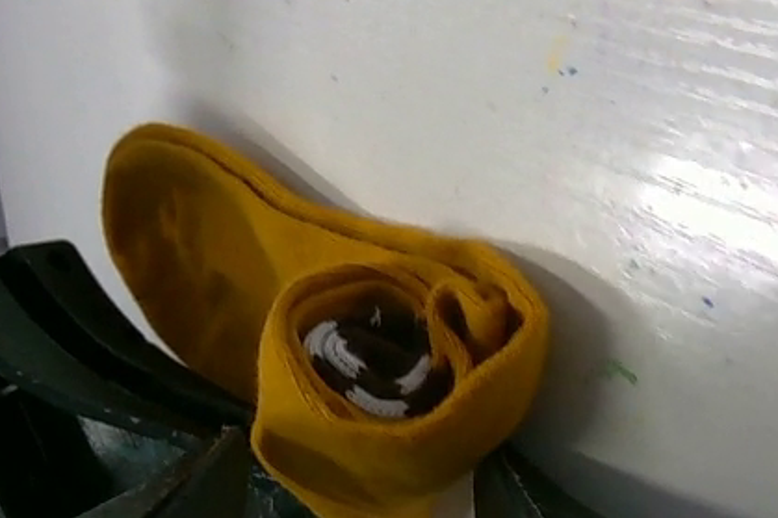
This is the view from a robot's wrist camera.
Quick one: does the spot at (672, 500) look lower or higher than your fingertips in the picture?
lower
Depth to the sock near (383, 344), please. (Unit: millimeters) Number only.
136
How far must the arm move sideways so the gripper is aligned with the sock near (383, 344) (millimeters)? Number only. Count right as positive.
5
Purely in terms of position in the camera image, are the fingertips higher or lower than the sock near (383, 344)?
lower
